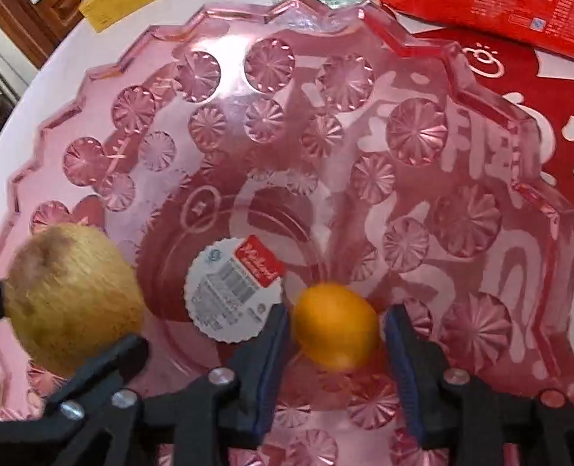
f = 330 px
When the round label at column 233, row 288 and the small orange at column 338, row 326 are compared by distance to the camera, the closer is the small orange.
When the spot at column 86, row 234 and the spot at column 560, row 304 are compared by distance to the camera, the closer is the spot at column 560, row 304.
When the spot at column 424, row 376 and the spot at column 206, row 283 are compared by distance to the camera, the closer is the spot at column 424, row 376.
